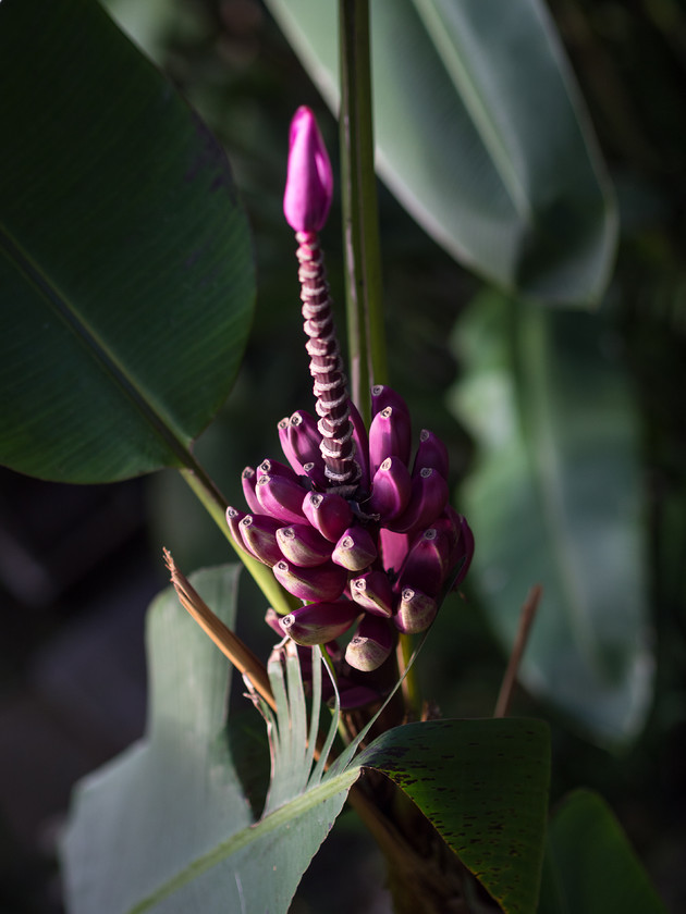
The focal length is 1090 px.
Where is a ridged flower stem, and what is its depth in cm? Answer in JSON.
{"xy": [326, 369], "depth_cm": 61.2}
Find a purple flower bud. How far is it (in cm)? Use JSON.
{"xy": [307, 175], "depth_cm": 60.0}
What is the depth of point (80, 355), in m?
0.83
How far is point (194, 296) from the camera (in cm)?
83.3
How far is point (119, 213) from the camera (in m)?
0.83
